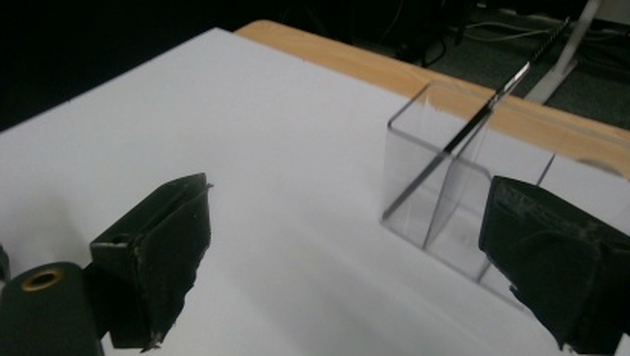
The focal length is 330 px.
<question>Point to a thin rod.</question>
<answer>479,118</answer>
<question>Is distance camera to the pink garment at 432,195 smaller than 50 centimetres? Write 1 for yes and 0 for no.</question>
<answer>not in view</answer>
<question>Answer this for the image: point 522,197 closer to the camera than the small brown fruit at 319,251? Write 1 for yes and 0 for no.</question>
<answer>small brown fruit not visible</answer>
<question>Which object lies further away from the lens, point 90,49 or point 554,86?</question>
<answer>point 554,86</answer>
